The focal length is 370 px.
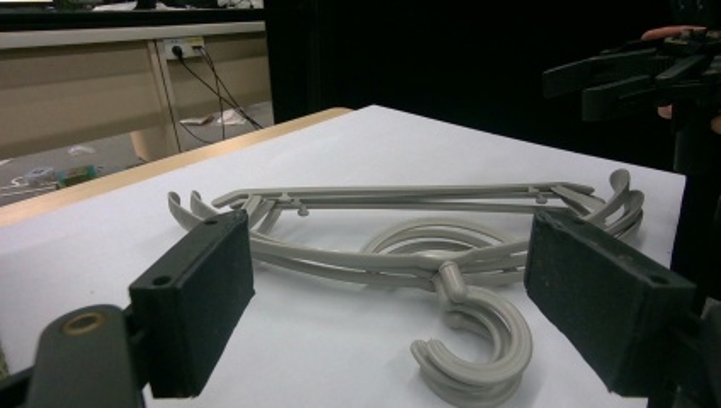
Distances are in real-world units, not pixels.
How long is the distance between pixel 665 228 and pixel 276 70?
1.36 metres

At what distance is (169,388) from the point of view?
6.9cm

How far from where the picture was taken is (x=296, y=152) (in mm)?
525

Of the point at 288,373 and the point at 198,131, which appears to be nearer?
the point at 288,373

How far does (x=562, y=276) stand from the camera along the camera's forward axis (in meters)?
0.09

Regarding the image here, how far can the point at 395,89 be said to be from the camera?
123.5 cm

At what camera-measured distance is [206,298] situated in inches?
2.91

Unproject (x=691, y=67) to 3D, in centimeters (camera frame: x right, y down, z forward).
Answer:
(22.6, -9.4, 25.1)

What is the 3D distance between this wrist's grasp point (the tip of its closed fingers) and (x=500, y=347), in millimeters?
163

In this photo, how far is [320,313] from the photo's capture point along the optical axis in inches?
10.57

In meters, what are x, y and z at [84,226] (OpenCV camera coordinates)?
(-0.267, 0.022, 0.354)

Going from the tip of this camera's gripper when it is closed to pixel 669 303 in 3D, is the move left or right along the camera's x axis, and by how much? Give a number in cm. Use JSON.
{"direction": "right", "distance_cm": 4.5}

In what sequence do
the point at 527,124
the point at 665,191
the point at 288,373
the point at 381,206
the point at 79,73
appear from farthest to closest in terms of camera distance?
the point at 79,73, the point at 527,124, the point at 665,191, the point at 381,206, the point at 288,373

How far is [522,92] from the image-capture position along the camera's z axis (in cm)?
96.7

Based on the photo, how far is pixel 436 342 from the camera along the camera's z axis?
22.3 cm

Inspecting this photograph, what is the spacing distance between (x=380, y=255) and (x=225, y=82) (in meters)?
1.58

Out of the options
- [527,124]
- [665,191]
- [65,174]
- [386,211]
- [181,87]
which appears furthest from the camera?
[65,174]

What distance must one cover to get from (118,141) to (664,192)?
2438mm

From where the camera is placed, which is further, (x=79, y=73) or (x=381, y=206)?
(x=79, y=73)

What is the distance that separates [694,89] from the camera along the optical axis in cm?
24.1

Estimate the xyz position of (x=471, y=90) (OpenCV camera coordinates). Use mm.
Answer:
(319, -327, 1059)

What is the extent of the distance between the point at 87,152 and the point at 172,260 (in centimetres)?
239.6

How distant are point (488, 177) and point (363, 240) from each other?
0.700 feet

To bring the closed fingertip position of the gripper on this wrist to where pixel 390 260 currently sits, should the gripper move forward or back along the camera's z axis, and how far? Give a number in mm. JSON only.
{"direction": "forward", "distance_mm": 153}

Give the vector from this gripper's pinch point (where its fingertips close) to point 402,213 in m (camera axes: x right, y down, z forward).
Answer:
(0.034, 0.002, 0.282)

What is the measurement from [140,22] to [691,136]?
1600 mm

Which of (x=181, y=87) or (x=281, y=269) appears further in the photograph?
(x=181, y=87)
